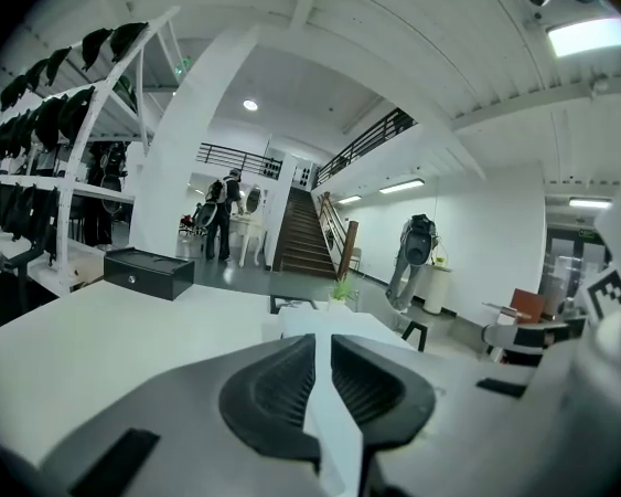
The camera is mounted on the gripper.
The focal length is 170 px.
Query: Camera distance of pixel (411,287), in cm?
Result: 196.9
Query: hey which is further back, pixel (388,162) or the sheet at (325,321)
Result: pixel (388,162)
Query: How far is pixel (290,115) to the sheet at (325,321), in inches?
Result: 310.5
